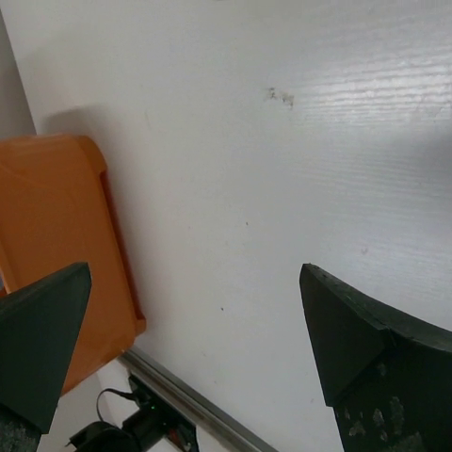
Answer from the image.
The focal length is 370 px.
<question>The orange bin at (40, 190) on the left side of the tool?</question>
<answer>Yes.</answer>
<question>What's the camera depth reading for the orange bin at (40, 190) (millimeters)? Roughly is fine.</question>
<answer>It's roughly 428mm from the lens.</answer>
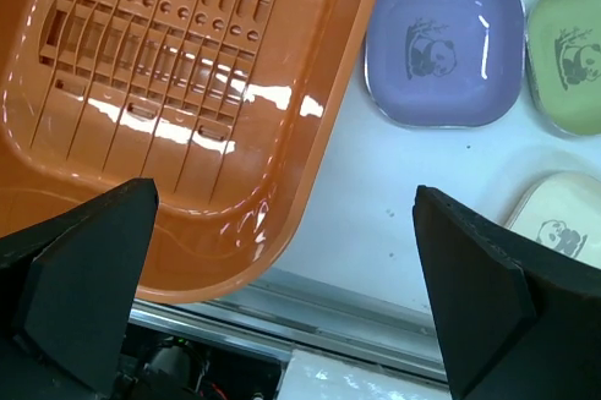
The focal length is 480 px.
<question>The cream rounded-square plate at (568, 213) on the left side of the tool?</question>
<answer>No.</answer>
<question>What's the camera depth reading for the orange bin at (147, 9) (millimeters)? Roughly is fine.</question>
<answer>It's roughly 415mm from the lens.</answer>
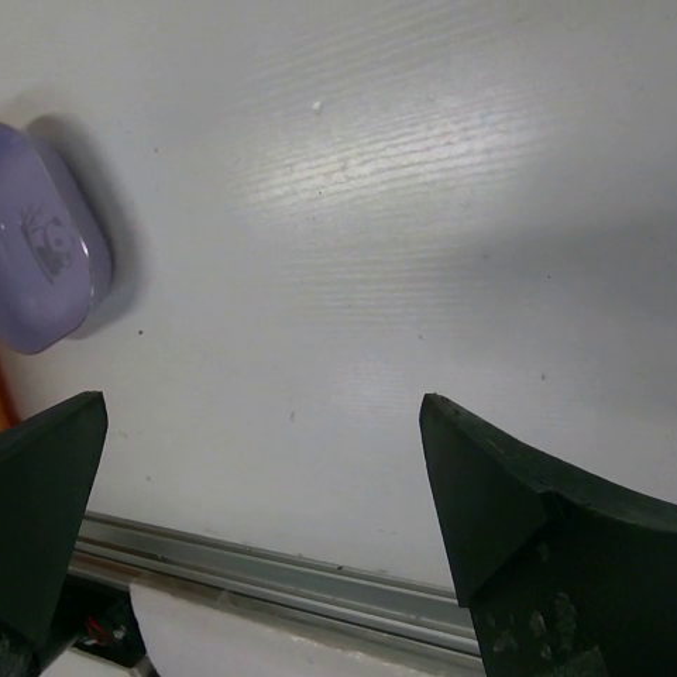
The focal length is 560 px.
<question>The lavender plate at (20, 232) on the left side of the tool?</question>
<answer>Yes.</answer>
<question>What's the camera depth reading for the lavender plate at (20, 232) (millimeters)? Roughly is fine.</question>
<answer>It's roughly 415mm from the lens.</answer>
